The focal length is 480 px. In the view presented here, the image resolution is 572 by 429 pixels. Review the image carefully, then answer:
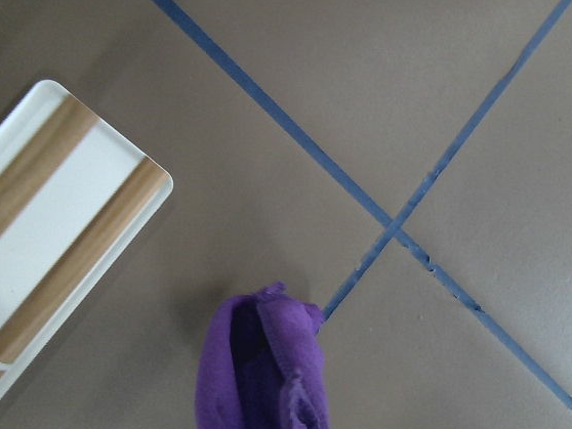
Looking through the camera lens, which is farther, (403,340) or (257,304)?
(403,340)

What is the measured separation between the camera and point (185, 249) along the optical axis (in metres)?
0.359

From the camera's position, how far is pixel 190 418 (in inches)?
15.12

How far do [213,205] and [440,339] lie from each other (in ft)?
0.844

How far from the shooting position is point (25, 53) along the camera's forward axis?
0.982ft

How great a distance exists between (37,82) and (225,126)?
0.127 m

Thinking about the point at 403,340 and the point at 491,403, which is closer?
the point at 403,340

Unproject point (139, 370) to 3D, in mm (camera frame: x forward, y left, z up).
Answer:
(363, 112, -119)

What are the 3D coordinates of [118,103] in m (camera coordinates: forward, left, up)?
(0.324, 0.115, 0.076)

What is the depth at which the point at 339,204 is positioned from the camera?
39.7 centimetres

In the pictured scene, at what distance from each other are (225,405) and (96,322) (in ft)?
0.392

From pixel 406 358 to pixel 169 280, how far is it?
0.235 meters

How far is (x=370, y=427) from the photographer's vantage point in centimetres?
44.9

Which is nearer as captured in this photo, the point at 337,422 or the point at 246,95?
the point at 246,95

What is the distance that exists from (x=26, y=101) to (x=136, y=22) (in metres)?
0.090

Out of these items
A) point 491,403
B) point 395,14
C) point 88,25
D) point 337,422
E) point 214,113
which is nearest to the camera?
point 88,25

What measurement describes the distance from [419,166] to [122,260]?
0.844 ft

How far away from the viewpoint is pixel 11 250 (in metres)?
0.316

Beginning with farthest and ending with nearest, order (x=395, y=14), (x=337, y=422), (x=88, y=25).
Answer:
(x=337, y=422)
(x=395, y=14)
(x=88, y=25)

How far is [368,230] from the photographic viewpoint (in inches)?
16.17

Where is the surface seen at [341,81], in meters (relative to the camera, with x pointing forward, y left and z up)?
(0.378, -0.044, 0.106)

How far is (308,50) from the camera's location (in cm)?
36.4

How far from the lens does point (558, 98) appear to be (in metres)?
0.457
